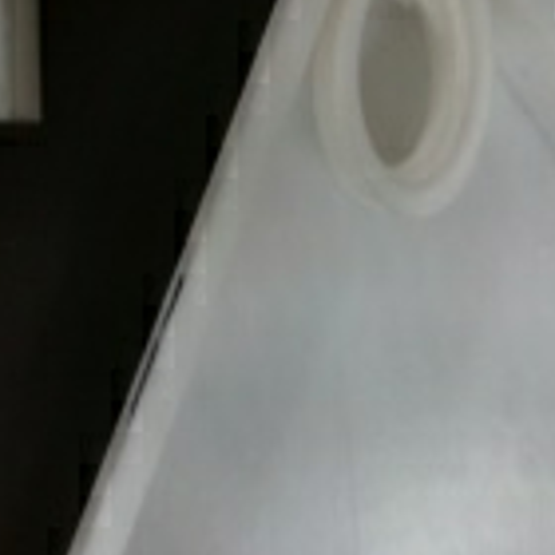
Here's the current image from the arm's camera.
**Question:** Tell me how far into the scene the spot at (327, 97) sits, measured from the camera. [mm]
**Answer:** Along the camera's viewing axis, the spot at (327, 97) is 135 millimeters out.

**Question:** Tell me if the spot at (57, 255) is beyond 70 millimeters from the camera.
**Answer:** Yes.

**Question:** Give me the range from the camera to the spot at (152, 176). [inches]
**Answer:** The camera is separated from the spot at (152, 176) by 5.6 inches.

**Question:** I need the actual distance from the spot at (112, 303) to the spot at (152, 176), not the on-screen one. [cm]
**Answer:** distance from the spot at (112, 303) to the spot at (152, 176) is roughly 1.8 centimeters

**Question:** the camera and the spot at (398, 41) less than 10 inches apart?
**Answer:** Yes.

